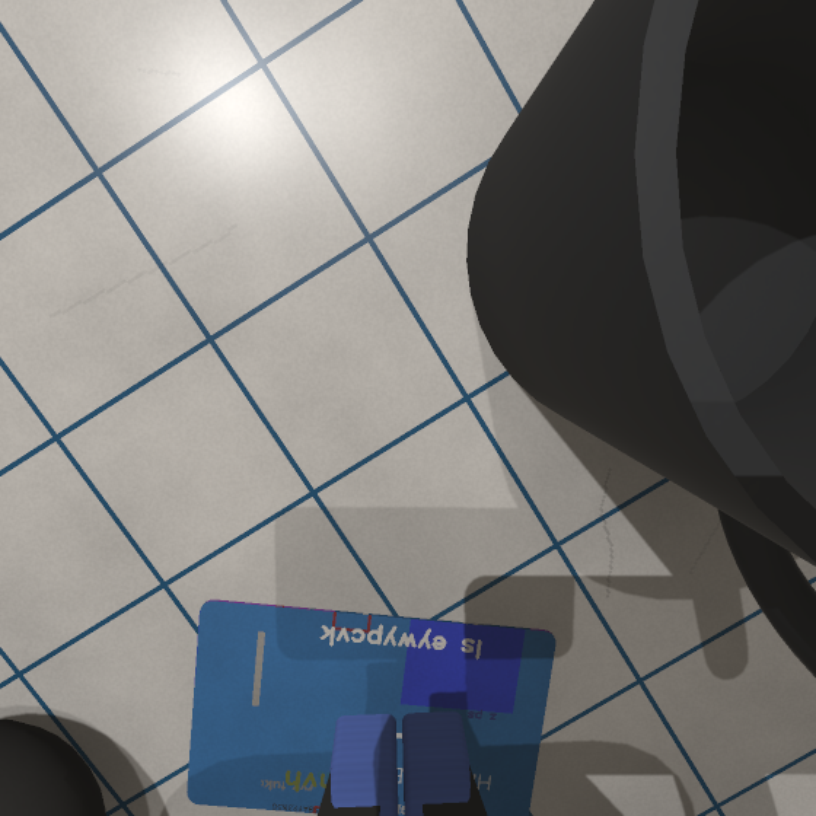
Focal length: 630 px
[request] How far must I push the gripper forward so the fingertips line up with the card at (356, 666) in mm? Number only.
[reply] 55
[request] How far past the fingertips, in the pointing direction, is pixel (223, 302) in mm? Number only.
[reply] 57
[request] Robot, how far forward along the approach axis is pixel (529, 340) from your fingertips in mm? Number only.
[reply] 10
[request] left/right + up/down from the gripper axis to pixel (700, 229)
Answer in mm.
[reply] 66 to the right / 84 up
